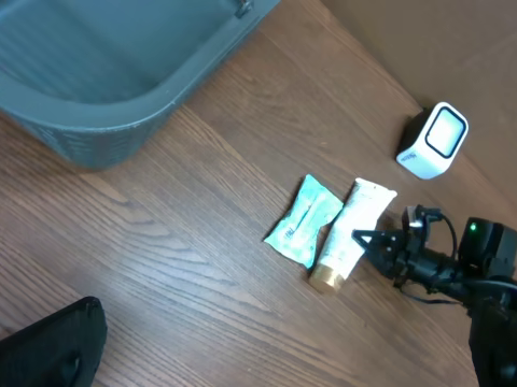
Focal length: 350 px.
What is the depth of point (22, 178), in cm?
41.6
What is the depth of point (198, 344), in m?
0.463
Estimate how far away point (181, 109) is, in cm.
52.0
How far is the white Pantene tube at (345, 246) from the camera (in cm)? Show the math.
True size ≈ 20.8 cm
Opposite edges: (323, 292), (377, 185)
Size in pixels = sqrt((377 - 323)^2 + (292 - 185)^2) = 120 px
Distance = focal length * true size / size in pixels = 350 * 20.8 / 120 = 60.7 cm
